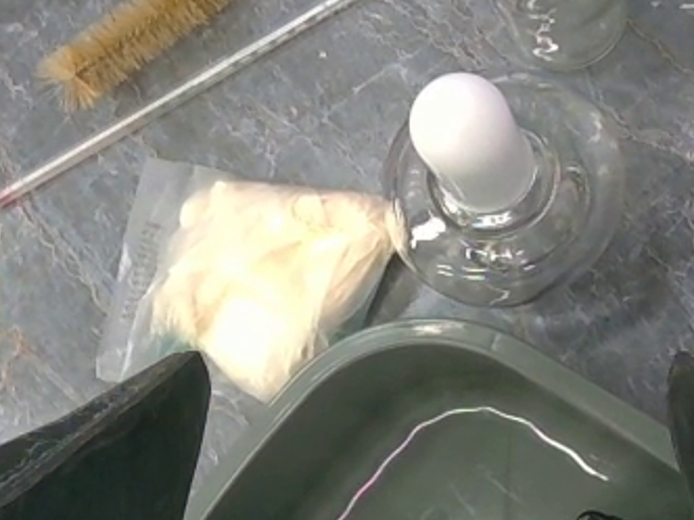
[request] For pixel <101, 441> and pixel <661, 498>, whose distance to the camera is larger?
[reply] pixel <661, 498>
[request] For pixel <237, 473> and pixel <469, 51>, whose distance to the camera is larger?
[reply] pixel <469, 51>
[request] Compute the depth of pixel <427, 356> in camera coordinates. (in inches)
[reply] 9.9
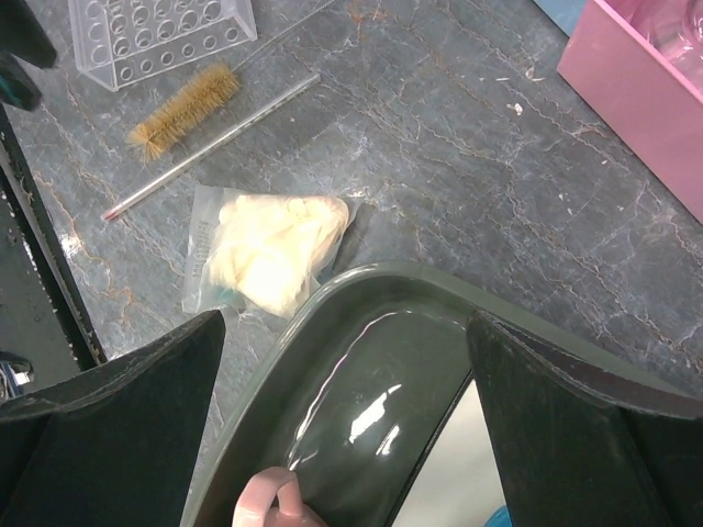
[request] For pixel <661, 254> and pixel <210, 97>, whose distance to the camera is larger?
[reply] pixel <210, 97>
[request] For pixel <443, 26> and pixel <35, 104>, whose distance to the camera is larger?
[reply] pixel <443, 26>
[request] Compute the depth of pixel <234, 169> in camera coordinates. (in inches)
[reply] 12.6
